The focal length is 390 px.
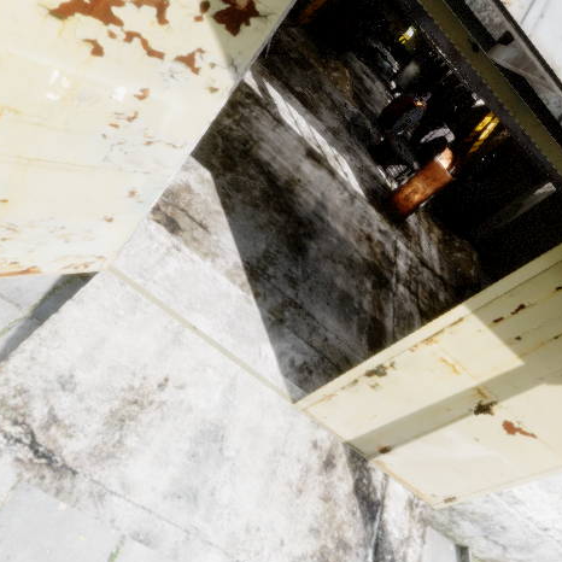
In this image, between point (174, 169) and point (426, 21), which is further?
point (174, 169)

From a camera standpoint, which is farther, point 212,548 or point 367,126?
point 367,126

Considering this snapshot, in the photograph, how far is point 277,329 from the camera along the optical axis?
571cm

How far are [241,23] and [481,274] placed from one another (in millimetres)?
11272

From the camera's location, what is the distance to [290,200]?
26.8ft

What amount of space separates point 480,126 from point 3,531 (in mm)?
24482

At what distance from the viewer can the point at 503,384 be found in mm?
3975

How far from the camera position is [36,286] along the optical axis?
4384 mm

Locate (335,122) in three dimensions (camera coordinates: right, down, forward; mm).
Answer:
(2034, -5773, 13710)

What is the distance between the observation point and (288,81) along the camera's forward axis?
1281 centimetres

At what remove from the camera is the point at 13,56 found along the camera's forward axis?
2.16 meters

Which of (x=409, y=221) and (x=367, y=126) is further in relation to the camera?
(x=367, y=126)

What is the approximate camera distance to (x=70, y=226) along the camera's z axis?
140 inches

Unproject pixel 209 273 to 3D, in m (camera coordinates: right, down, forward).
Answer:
(-0.97, -0.12, 5.49)

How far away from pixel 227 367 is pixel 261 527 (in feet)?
5.73

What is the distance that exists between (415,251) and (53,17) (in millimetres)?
10815

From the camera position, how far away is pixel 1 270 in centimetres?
367

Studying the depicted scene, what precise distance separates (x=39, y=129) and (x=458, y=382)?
436 cm

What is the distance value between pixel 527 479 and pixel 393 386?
2.31 m

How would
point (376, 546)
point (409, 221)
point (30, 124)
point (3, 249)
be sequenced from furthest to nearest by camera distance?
1. point (409, 221)
2. point (376, 546)
3. point (3, 249)
4. point (30, 124)

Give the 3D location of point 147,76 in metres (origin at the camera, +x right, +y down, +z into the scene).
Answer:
(-0.86, -1.35, 2.59)

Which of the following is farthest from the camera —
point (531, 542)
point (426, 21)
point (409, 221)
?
point (409, 221)

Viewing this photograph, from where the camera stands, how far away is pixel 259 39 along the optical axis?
8.88ft
